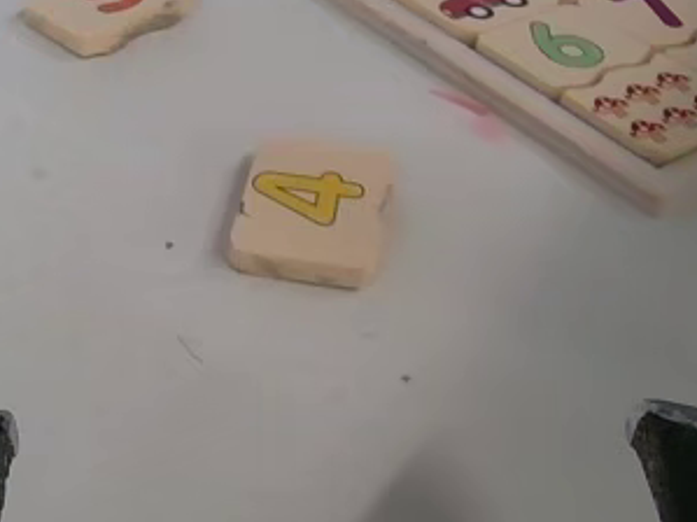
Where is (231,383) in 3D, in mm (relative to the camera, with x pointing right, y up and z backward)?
(-19, -20, -151)

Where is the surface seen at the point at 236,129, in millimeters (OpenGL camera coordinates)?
(-25, 30, -209)

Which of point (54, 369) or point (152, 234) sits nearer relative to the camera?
point (54, 369)

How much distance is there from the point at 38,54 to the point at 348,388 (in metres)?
0.127

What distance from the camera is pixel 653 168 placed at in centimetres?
21.6

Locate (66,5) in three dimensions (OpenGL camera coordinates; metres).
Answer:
(-0.071, 0.065, -0.232)

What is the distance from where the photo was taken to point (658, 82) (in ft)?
0.782

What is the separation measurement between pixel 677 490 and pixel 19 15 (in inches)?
8.09

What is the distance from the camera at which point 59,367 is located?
14.9cm

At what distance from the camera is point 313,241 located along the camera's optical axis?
0.174 metres

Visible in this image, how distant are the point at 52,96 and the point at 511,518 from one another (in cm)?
14.1

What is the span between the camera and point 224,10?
0.253 m

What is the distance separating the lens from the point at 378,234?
179mm

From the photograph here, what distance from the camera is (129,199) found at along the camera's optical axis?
18.6 cm

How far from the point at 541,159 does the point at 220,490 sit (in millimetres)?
115

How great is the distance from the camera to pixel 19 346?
0.497 ft

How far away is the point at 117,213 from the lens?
182 millimetres

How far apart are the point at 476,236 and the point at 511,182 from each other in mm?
21

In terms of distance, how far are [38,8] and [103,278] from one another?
0.328 ft
